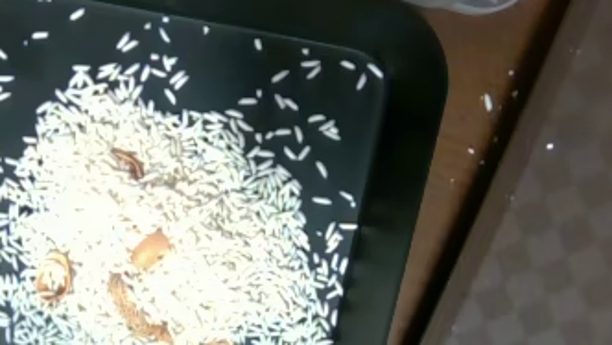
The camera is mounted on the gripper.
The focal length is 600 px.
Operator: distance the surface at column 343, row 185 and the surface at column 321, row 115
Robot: 27 mm.
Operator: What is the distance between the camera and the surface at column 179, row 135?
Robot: 221 mm.
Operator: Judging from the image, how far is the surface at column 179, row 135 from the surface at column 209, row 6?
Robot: 47 mm.
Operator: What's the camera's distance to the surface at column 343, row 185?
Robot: 230 mm.
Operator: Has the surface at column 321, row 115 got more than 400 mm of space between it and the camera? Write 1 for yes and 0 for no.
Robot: 0
